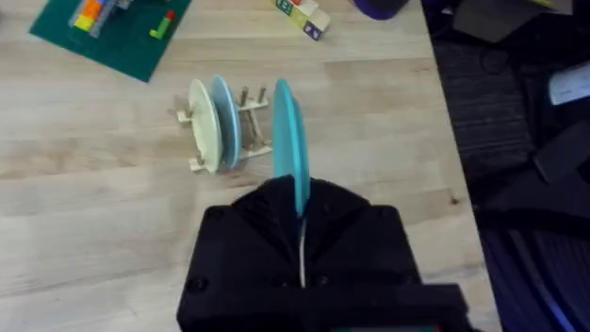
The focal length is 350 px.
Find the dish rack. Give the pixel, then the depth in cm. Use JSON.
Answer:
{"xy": [252, 99], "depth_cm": 49.7}

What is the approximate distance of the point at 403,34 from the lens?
0.60 meters

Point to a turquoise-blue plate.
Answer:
(286, 127)

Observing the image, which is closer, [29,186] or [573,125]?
[29,186]

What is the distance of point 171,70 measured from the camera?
49.1cm

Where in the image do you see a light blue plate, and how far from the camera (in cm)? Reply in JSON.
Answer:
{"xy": [223, 118], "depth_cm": 39.8}

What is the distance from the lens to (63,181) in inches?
16.99

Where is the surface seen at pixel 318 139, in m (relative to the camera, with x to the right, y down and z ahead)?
(0.035, -0.041, 0.524)

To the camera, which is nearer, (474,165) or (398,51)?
(398,51)

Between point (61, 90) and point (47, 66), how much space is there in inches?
1.46

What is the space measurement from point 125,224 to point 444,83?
1688 millimetres

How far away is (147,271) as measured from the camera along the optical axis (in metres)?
0.43

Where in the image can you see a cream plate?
[202, 123]

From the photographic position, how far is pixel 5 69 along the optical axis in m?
0.44

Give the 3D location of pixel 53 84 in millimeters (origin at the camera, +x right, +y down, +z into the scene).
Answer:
(-315, -107, 450)

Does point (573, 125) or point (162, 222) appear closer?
point (162, 222)

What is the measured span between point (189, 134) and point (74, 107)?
5.81 inches

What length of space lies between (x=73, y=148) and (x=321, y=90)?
0.35 metres

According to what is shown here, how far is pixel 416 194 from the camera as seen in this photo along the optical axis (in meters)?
0.54

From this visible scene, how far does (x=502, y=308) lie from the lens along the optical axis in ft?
3.38

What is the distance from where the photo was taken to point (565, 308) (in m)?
0.91
